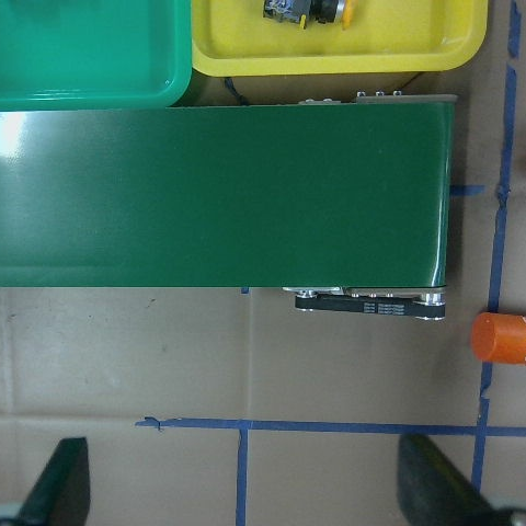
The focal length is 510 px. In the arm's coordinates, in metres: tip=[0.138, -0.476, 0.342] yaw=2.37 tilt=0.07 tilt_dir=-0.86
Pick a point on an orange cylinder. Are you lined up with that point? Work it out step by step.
Orange cylinder: pixel (503, 339)
Spot straight below the gripper: (240, 291)
Gap right in the image: about 0.238 m
Gap up in the image: about -0.041 m
Image right, in the arm's axes = (cos(yaw), sin(yaw)) = (cos(2.37), sin(2.37)) = (-0.717, 0.697)
Image up, in the arm's axes = (-sin(yaw), cos(yaw)) = (-0.697, -0.717)
Move = gap right * image right + gap up * image up = 0.238 * (-0.717, 0.697) + (-0.041) * (-0.697, -0.717) = (-0.142, 0.195) m
Goal = tip + move = (0.138, -0.476) + (-0.142, 0.195) = (-0.004, -0.281) m
Distance to move = sqrt((-0.142)^2 + 0.195^2) = 0.241 m
Lined up (within 0.02 m)? 0.241 >= 0.02, so no
